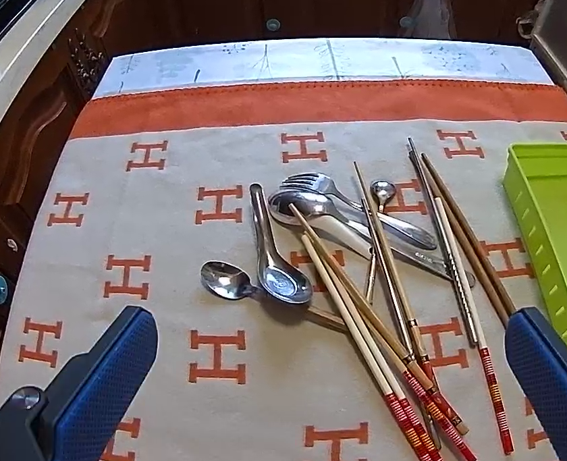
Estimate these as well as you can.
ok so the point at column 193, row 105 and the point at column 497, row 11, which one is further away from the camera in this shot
The point at column 497, row 11.

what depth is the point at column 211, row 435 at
28.0 centimeters.

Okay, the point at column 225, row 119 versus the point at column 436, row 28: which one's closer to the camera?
The point at column 225, row 119.

